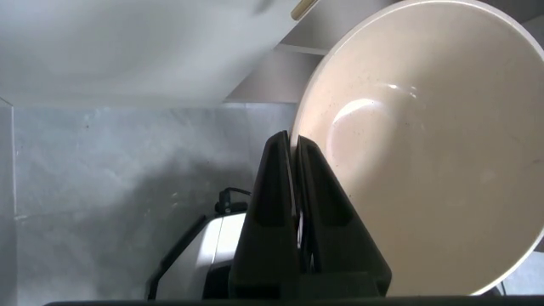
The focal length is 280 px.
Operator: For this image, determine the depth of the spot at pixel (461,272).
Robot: 14.8 centimeters
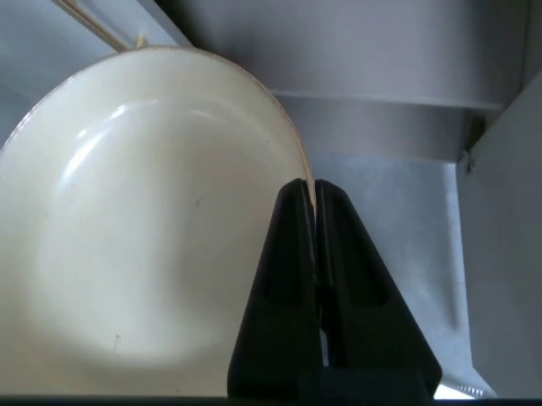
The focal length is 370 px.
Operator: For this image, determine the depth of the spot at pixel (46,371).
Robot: 15.8 centimeters
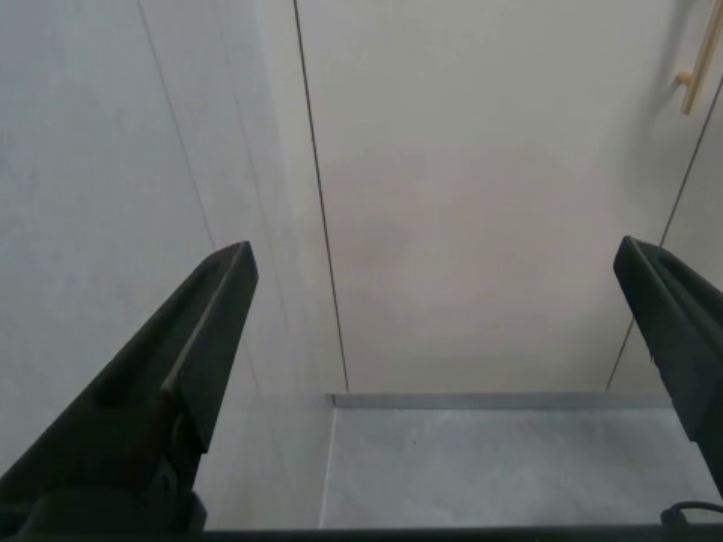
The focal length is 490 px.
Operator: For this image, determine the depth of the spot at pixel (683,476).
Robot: 72.0 centimeters
